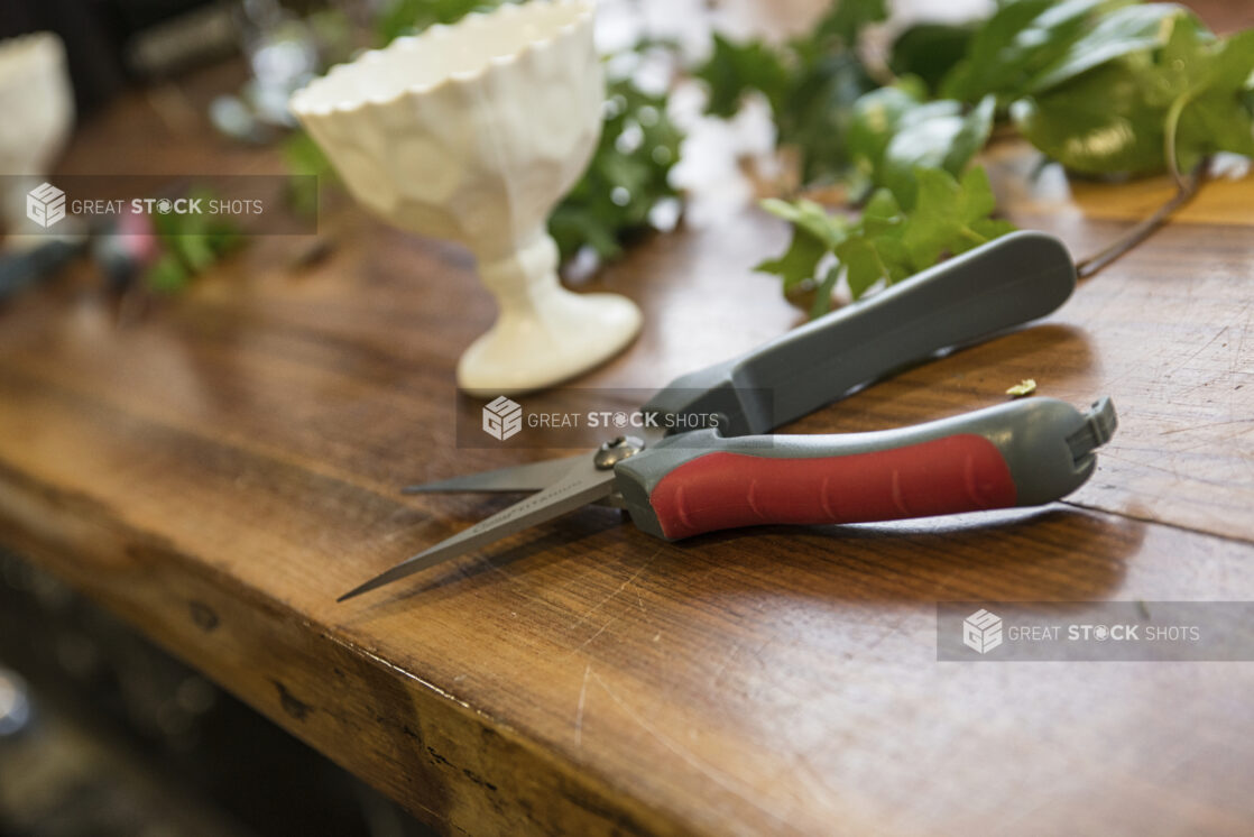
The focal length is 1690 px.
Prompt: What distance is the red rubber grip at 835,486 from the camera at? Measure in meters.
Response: Somewhere near 0.341 m.

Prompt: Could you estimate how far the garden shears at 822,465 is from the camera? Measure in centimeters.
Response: I'd say 34.2 cm.

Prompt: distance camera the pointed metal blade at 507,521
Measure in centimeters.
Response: Maybe 37.1 cm.

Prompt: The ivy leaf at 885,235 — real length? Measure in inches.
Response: That's around 2.4 in.

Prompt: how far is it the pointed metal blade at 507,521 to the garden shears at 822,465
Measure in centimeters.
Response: They're about 7.3 cm apart.

